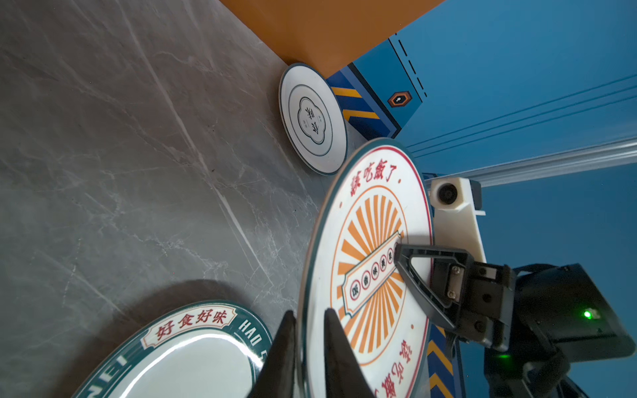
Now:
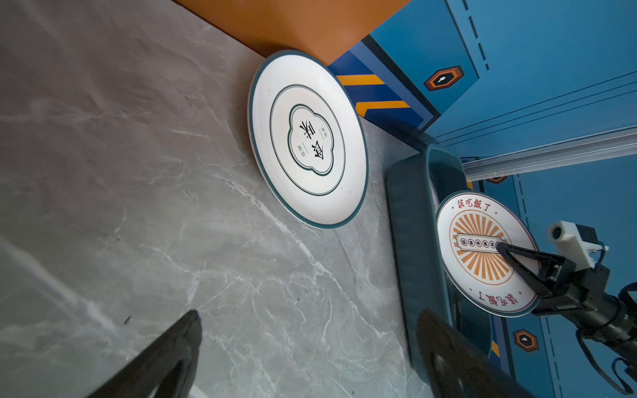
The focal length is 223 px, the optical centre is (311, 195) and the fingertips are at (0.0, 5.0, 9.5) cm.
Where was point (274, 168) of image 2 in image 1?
[289, 125]
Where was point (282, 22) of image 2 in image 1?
[298, 43]
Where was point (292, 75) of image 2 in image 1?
[303, 79]
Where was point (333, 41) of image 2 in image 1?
[329, 61]
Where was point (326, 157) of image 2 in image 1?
[320, 134]
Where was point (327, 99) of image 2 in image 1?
[323, 99]
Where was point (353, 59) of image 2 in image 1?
[342, 77]
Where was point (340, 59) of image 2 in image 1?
[334, 75]
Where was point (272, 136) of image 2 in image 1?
[289, 108]
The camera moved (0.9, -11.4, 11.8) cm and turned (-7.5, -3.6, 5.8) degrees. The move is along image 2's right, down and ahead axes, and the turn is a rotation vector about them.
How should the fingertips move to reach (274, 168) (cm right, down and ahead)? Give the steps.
Match in image 1: (289, 125)
Lens distortion: small, but non-square pixels can throw off triangulation
Estimated depth ≈ 20.4 cm
Right of the camera ≈ -3.4 cm
Down from the camera ≈ -2.3 cm
Offset = (right, down, depth) - fingertips = (-3.4, -2.3, 20.4) - (0.0, 5.0, 9.5) = (-3.4, -7.3, 10.9) cm
Between the fingers? no
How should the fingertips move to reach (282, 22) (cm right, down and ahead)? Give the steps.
Match in image 1: (298, 43)
Lens distortion: small, but non-square pixels can throw off triangulation
Estimated depth ≈ 21.2 cm
Right of the camera ≈ -2.7 cm
Down from the camera ≈ -15.4 cm
Offset = (right, down, depth) - fingertips = (-2.7, -15.4, 21.2) - (0.0, 5.0, 9.5) = (-2.7, -20.4, 11.7) cm
Between the fingers? no
